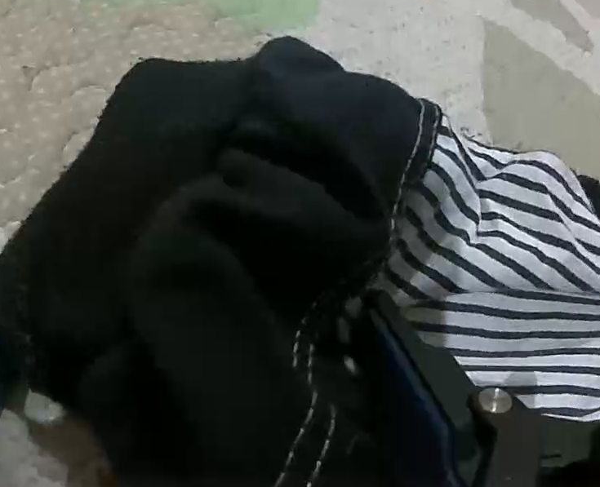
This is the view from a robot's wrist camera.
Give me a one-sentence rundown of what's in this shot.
A crumpled black cloth item with pale stitching and a black-and-white section lies on a light patterned surface, with part of a dark gripper at the lower right.
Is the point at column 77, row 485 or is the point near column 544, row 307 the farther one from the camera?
point near column 544, row 307
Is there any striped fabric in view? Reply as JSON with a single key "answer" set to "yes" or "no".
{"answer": "yes"}
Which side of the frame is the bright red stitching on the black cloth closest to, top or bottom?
The stitching on the black cloth is pale, not bright red, and it runs down to the bottom of the frame.
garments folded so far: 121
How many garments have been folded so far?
121 garments have been folded so far.
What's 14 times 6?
14 times 6 is 84.
